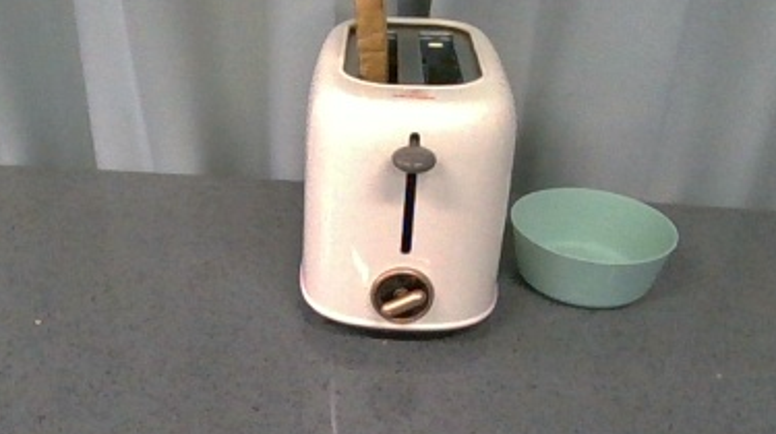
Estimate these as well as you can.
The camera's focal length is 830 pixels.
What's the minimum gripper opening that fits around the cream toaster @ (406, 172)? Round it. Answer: The cream toaster @ (406, 172) is roughly 12 cm across.
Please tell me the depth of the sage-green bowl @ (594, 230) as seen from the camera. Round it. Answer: The depth of the sage-green bowl @ (594, 230) is 67 cm.
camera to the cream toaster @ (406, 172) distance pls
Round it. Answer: From the look of it, the cream toaster @ (406, 172) is 47 cm from the camera.
